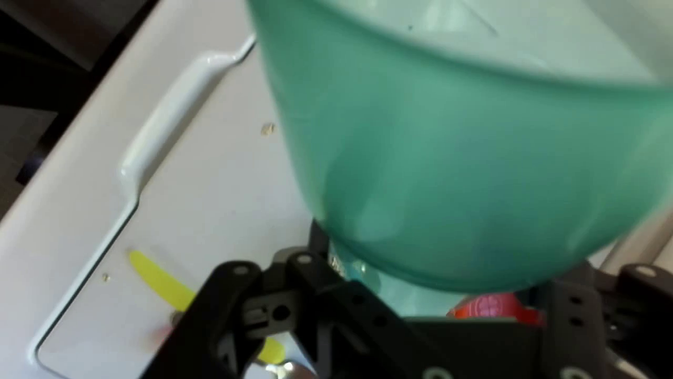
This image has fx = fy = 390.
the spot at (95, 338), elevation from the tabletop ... 0 cm
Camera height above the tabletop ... 37 cm
